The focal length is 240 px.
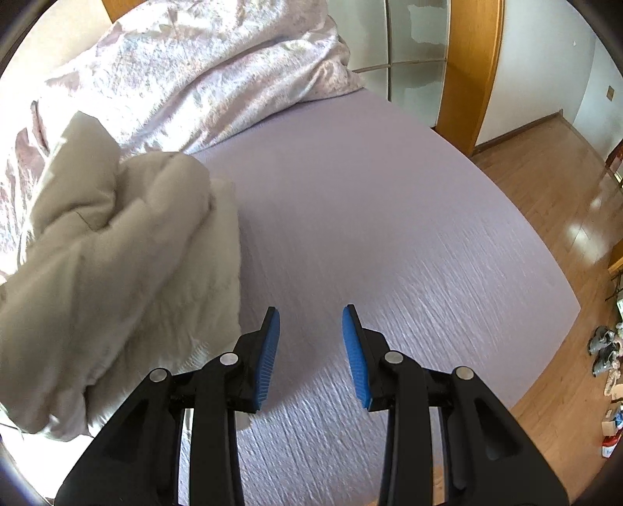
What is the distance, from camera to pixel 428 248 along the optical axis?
18.2cm

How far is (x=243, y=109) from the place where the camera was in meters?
0.300

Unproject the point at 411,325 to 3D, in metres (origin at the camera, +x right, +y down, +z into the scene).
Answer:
(0.073, 0.050, 0.156)

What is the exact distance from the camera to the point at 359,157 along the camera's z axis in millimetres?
244

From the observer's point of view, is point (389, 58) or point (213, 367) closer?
point (213, 367)

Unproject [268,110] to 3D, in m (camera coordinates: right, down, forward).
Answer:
(-0.062, -0.221, 0.313)

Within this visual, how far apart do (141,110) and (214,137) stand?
0.429 feet

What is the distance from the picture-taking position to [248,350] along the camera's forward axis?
80 mm

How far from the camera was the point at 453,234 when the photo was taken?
18.2 centimetres

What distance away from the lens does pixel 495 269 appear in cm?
15.8

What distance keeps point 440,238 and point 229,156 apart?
0.281 m

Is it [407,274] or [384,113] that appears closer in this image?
[407,274]

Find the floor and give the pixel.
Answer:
(545, 164)

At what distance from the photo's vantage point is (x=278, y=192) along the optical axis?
236 millimetres

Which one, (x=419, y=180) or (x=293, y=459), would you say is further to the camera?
(x=419, y=180)

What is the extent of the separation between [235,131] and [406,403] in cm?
38.2

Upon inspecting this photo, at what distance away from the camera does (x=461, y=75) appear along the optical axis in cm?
76.8

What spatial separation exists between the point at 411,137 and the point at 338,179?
126 mm
